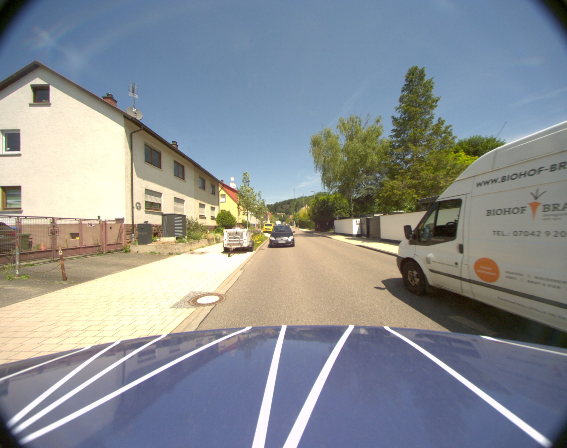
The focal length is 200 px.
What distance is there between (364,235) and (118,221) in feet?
60.4

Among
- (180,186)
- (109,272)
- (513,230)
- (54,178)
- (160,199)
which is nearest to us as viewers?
(513,230)

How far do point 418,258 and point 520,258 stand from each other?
1736 millimetres

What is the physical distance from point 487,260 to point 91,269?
423 inches

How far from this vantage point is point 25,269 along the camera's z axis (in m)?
6.48

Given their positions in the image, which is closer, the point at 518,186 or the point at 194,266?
the point at 518,186

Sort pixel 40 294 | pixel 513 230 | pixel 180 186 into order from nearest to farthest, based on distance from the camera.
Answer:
pixel 513 230 < pixel 40 294 < pixel 180 186

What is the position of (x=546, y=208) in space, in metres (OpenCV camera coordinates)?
(2.75, -0.19, 2.09)

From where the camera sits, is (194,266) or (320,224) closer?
(194,266)

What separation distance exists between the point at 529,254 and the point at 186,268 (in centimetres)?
880

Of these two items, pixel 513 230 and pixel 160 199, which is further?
pixel 160 199

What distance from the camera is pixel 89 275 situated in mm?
6576

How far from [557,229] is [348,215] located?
29.8 metres

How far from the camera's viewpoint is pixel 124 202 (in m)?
10.5

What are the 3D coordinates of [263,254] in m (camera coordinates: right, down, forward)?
(-1.26, 1.64, 11.72)

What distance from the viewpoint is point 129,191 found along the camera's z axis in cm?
1085

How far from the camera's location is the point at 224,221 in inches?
935

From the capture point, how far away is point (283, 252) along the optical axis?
39.2 feet

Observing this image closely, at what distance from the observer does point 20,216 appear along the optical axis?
34.1 feet

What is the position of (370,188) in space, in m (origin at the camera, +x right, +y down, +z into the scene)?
(12.77, -5.57, 29.75)

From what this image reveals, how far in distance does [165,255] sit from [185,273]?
178 inches

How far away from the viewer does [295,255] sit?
34.7 feet

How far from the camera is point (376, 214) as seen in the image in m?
26.9
